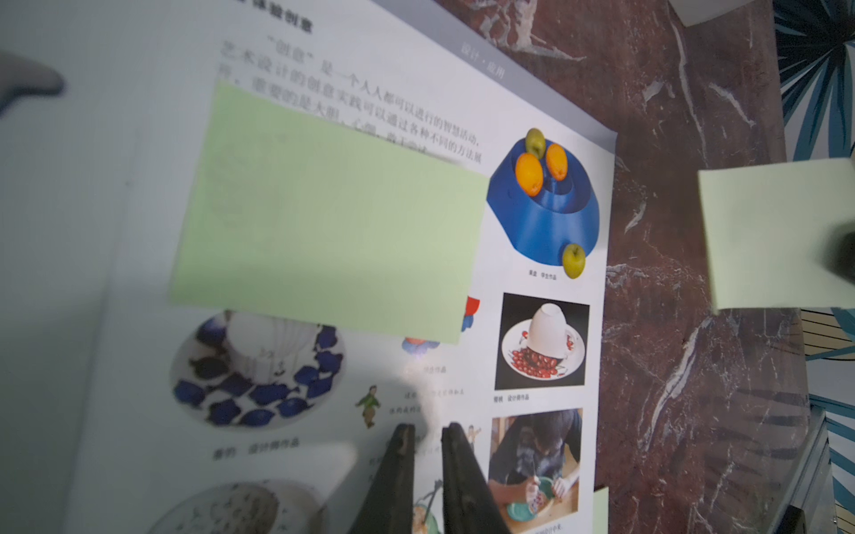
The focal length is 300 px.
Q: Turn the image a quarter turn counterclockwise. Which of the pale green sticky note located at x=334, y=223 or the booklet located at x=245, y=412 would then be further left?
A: the pale green sticky note
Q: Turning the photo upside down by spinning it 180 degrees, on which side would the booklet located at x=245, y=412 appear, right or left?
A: right
